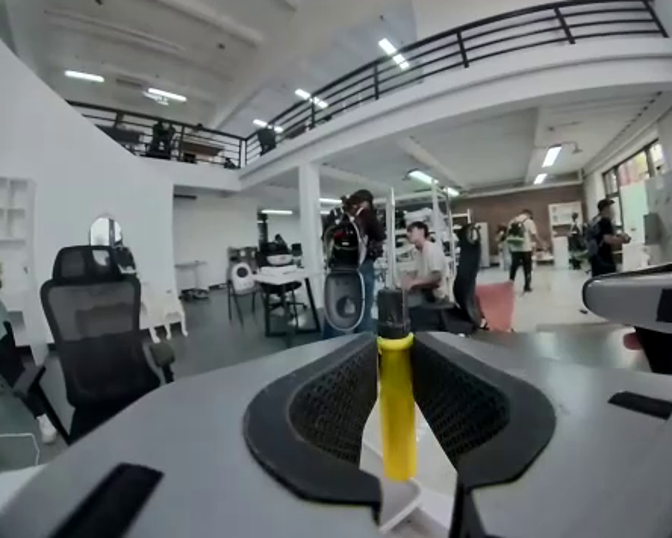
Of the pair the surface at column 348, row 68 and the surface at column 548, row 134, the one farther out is the surface at column 348, row 68.
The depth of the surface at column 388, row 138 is 8 feet.
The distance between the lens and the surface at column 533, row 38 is 3 feet.
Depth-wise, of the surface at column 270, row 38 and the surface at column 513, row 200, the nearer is the surface at column 270, row 38.
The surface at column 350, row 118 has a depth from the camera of 8 feet.
